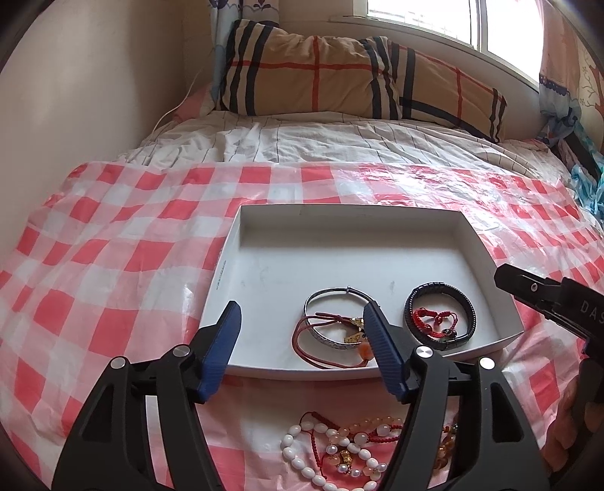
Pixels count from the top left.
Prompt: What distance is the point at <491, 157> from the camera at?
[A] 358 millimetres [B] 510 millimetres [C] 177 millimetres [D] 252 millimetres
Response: B

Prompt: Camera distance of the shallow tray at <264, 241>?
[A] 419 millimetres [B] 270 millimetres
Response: B

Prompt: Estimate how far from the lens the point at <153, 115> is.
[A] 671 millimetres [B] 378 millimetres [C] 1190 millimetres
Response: A

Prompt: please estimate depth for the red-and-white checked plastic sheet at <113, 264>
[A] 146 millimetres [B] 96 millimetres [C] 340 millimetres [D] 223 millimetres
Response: D

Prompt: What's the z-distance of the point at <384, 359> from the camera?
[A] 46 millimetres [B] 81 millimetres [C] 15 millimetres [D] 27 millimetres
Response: B

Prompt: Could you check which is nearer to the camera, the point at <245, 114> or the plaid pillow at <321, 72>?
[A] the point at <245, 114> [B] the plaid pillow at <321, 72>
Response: B

